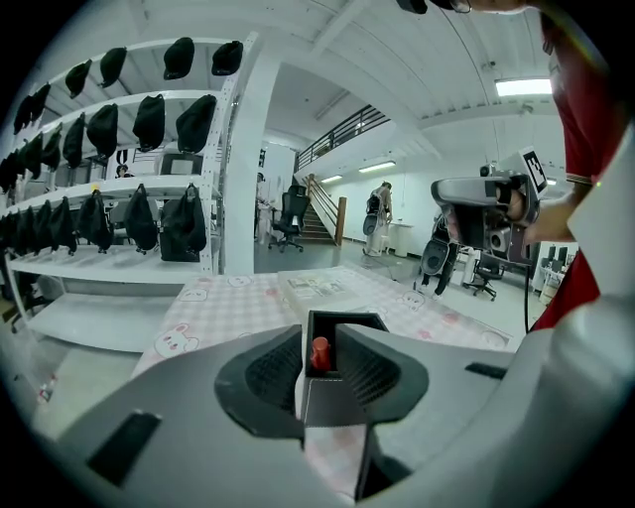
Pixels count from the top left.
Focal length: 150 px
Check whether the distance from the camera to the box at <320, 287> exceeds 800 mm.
No
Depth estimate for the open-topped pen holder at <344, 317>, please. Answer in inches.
6.9 in
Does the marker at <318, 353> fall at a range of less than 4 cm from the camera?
No
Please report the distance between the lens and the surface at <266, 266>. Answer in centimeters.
184.8 cm
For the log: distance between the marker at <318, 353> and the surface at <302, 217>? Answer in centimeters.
261.1 cm
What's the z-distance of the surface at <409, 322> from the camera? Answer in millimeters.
330 mm
